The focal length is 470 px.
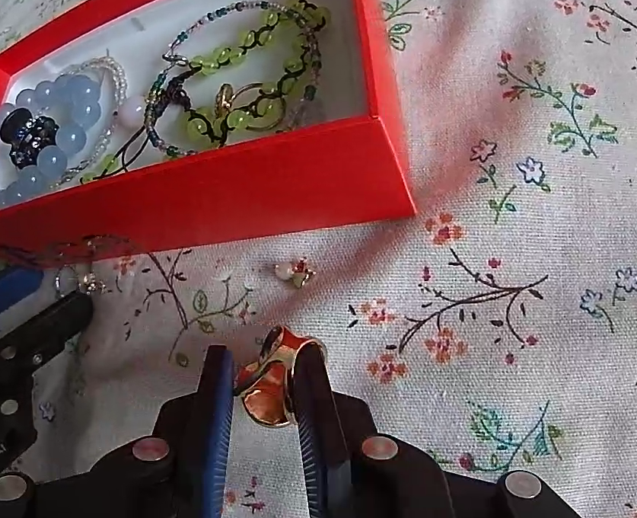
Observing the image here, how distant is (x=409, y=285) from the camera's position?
0.470 feet

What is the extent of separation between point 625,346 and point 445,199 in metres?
0.074

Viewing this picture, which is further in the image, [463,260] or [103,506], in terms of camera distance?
[463,260]

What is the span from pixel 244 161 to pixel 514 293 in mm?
88

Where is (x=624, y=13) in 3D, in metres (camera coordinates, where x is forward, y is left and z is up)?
(0.145, -0.131, 0.098)

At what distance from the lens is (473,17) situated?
0.528 feet

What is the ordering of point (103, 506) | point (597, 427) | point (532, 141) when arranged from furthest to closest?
point (532, 141) → point (597, 427) → point (103, 506)

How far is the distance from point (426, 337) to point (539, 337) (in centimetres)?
3.5

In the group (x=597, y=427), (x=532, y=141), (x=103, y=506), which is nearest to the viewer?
(x=103, y=506)

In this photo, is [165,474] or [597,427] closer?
[165,474]

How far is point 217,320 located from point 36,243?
77mm

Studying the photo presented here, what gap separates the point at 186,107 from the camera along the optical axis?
0.140m

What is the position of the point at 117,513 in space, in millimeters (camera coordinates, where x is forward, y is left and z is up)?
(60, 30, -40)

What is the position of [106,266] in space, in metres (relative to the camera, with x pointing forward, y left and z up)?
(0.179, 0.086, -0.004)

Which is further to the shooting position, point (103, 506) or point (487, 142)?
point (487, 142)

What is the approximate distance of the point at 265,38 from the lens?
0.136m

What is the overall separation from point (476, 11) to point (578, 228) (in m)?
0.094

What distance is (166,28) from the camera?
15.3cm

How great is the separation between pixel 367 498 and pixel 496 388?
0.069 metres

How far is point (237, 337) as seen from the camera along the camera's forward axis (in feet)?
0.503

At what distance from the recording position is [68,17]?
0.515 feet

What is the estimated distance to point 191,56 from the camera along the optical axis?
0.147 metres

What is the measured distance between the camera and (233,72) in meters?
0.138
